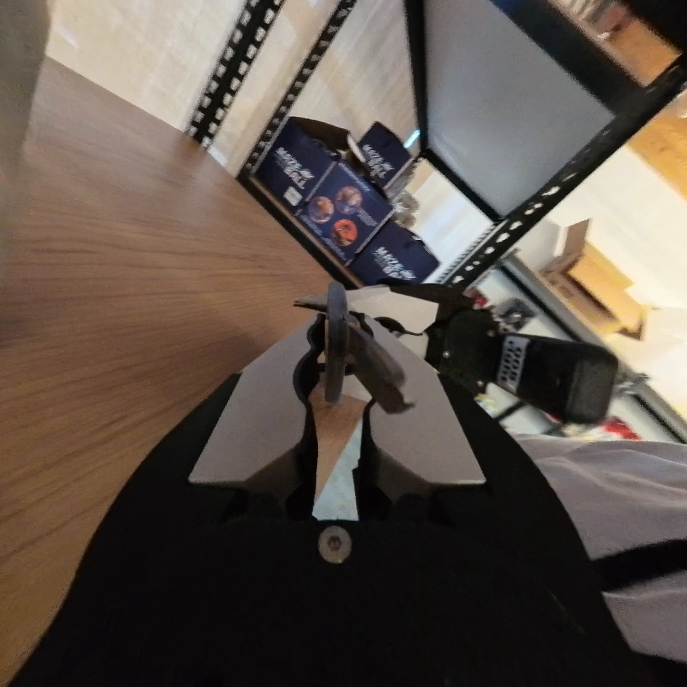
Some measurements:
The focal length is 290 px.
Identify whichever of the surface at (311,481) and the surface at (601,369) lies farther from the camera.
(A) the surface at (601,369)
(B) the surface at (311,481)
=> (B) the surface at (311,481)
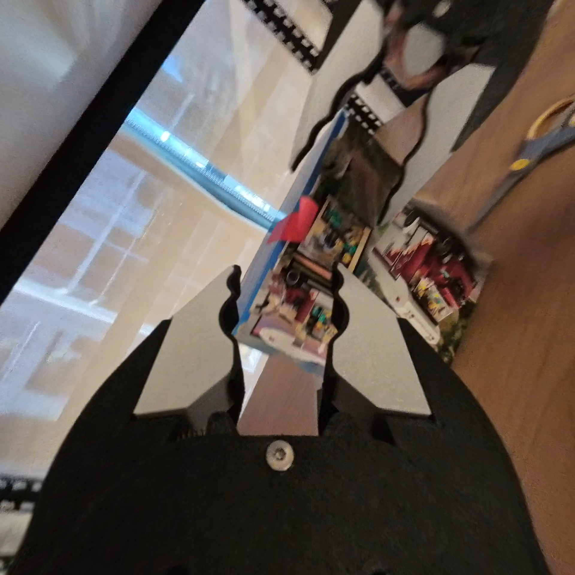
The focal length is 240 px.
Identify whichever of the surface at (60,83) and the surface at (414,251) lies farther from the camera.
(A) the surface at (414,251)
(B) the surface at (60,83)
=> (B) the surface at (60,83)
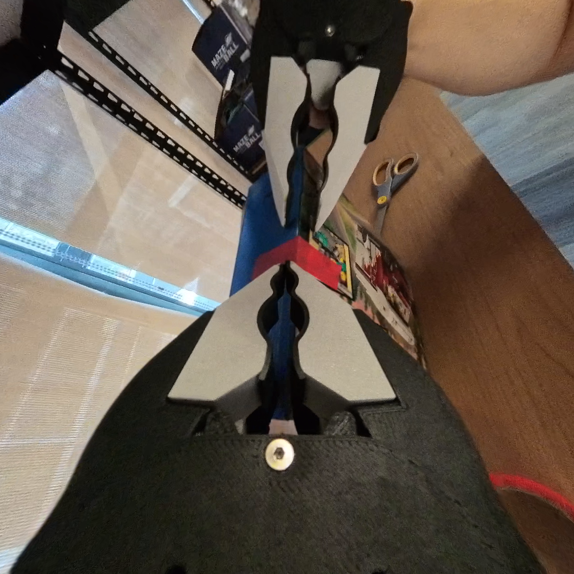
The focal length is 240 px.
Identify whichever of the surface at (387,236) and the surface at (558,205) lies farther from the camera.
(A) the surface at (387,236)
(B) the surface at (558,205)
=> (B) the surface at (558,205)
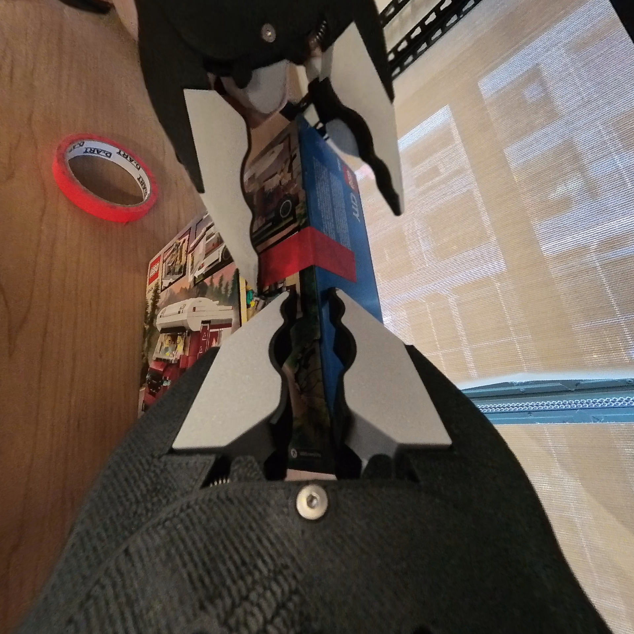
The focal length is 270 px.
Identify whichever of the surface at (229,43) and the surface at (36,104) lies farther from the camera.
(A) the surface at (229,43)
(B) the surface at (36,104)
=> (B) the surface at (36,104)
